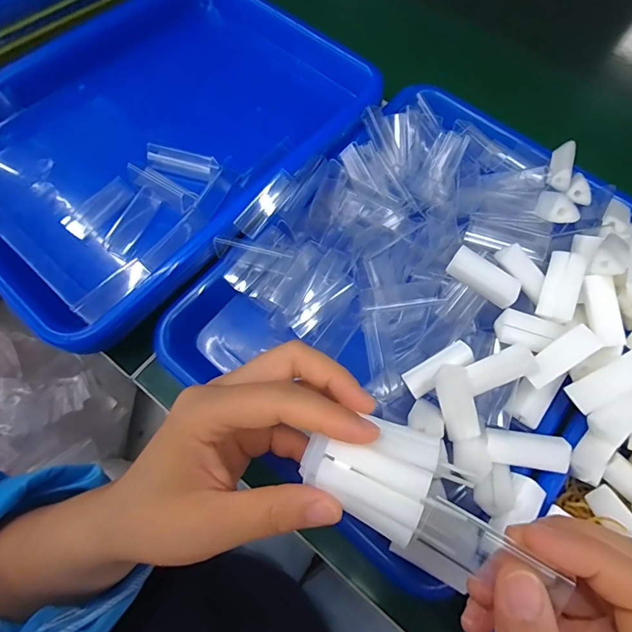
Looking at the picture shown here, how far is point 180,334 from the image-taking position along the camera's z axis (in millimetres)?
291

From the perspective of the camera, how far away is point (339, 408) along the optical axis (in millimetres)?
175

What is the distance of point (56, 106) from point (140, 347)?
0.819 feet

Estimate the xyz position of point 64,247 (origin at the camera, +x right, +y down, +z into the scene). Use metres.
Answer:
(-0.186, -0.052, 0.311)

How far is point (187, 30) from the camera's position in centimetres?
40.4

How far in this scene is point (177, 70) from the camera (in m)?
0.42

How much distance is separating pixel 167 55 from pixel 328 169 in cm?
23.8

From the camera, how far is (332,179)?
12.35 inches

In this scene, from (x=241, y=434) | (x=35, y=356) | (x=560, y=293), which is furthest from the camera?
(x=35, y=356)

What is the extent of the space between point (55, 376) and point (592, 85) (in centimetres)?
205.4

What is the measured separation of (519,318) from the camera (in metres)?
0.25

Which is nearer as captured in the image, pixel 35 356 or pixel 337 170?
pixel 337 170

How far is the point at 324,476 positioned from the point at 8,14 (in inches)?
18.58

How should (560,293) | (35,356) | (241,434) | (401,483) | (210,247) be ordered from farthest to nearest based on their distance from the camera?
(35,356) > (210,247) > (560,293) > (241,434) > (401,483)

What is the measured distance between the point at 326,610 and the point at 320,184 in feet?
1.30

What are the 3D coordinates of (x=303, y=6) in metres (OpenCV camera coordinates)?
(-0.054, -1.428, 1.792)

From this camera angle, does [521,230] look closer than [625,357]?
No

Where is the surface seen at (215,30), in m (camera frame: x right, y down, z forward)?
(-0.105, -0.301, 0.417)

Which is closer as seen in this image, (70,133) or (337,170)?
(337,170)

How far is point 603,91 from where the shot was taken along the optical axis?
4.954 feet

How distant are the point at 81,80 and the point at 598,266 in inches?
17.69

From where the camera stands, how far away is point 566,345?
9.14 inches

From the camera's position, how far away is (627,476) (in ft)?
0.79
